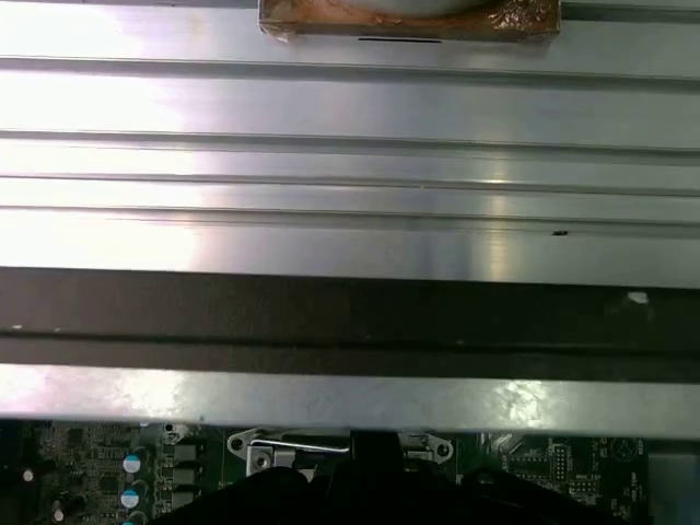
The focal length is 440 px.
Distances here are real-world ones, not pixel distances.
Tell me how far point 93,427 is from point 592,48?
0.318 m

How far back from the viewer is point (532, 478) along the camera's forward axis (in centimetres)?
19.9

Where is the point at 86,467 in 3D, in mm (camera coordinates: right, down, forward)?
(-119, 92, 196)

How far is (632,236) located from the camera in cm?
23.5

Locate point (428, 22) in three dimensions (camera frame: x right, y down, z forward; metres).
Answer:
(0.042, -0.128, 0.225)

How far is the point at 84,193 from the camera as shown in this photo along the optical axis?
234 mm

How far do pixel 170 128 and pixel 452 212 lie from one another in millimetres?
158

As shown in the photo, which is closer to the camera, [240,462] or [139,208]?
[240,462]

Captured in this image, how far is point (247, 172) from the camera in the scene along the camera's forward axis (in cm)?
23.3

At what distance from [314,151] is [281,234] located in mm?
48

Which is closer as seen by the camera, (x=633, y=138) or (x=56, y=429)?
(x=56, y=429)

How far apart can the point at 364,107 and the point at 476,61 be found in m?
0.065

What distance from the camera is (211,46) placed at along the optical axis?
0.232m

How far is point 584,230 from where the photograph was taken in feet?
0.773

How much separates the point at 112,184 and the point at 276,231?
0.305ft

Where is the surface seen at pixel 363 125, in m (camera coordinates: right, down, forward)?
(0.008, -0.076, 0.232)

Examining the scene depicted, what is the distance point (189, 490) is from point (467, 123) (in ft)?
0.742

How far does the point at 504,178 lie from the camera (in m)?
0.234

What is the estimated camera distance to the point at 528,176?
0.234m

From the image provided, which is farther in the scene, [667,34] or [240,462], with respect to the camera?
[667,34]

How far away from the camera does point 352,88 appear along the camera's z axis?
233mm
